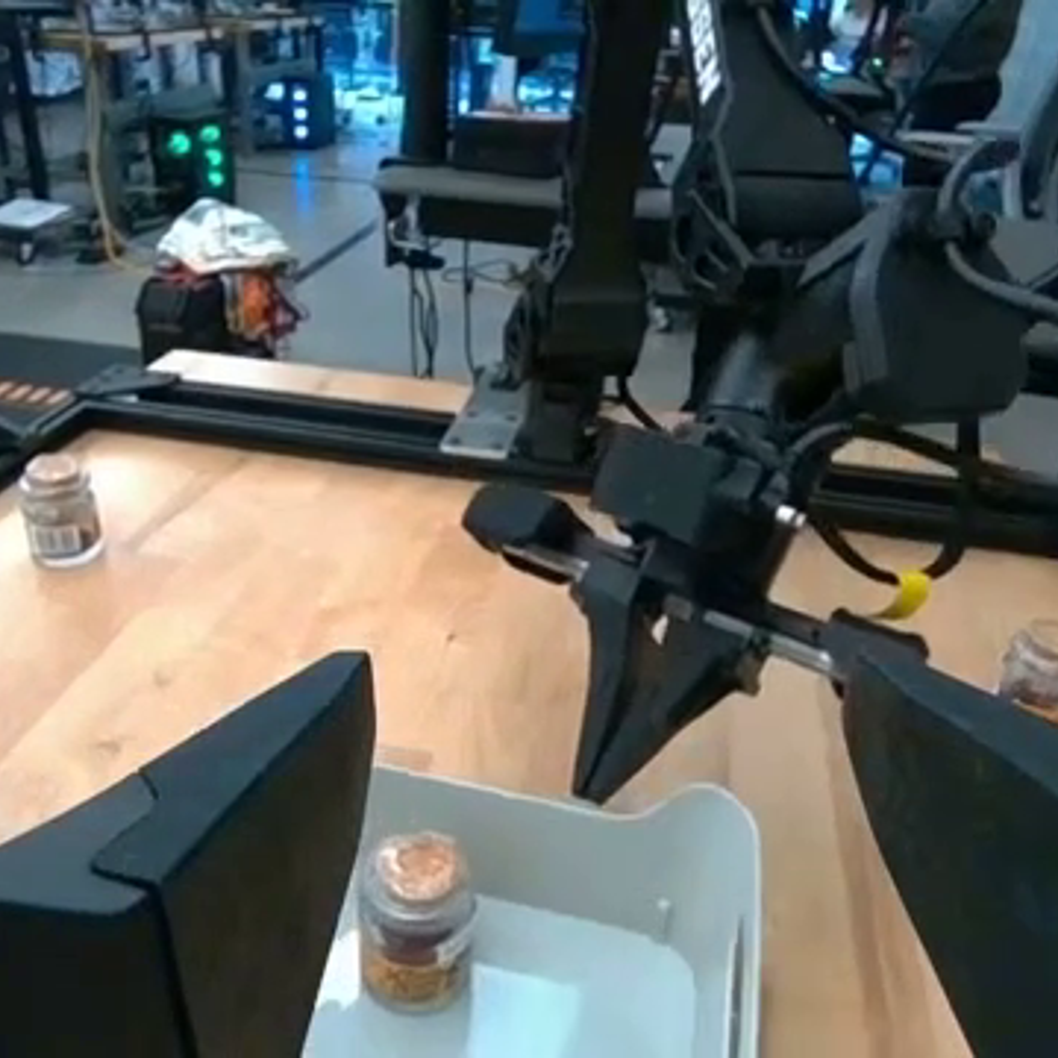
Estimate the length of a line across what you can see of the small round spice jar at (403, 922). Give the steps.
Physical span ≈ 3.8 cm
Edges: (360, 922), (471, 922)
Span in the image = 471 − 360 = 111 px
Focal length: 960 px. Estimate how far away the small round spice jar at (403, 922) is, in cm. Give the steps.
Distance = focal length × physical span / span in the image = 960 × 3.8 / 111 = 32.9 cm
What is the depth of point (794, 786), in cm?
44.6
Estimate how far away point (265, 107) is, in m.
5.17
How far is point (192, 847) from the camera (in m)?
0.06
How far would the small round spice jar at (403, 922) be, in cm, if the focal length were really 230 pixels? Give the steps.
Distance = focal length × physical span / span in the image = 230 × 3.8 / 111 = 7.9 cm
